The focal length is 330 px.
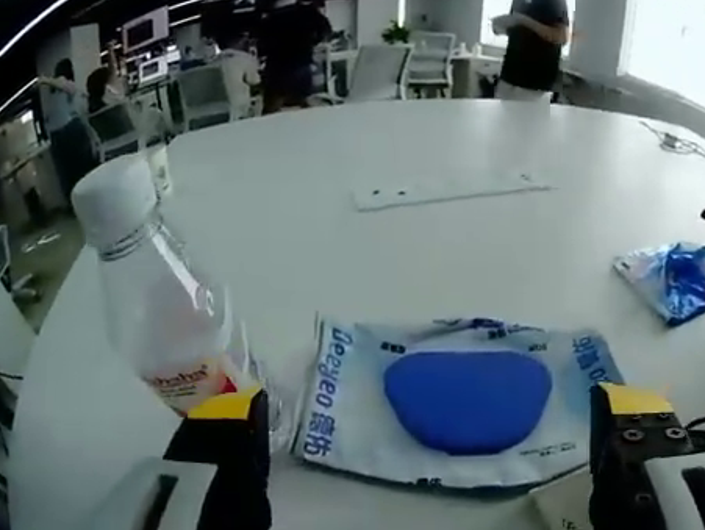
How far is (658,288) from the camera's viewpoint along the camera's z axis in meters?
0.21

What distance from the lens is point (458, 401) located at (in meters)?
0.18

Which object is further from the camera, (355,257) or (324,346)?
(355,257)

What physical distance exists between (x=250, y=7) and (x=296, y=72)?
1083 millimetres

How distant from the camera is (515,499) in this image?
0.14 meters

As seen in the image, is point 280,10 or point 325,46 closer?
point 280,10

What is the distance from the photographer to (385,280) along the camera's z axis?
294 millimetres

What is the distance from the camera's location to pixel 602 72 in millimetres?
1812

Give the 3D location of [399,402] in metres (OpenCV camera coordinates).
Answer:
(0.026, 0.085, 0.191)

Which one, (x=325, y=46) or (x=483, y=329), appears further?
(x=325, y=46)

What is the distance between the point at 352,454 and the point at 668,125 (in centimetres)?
177.0

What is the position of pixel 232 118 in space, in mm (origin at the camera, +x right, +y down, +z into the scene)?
(-896, -1004, 2071)

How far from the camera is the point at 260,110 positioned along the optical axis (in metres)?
2.32

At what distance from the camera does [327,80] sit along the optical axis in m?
2.54

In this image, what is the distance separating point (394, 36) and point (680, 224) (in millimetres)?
3420

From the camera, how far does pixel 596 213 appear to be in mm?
352

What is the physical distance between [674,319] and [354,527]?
1.045 ft
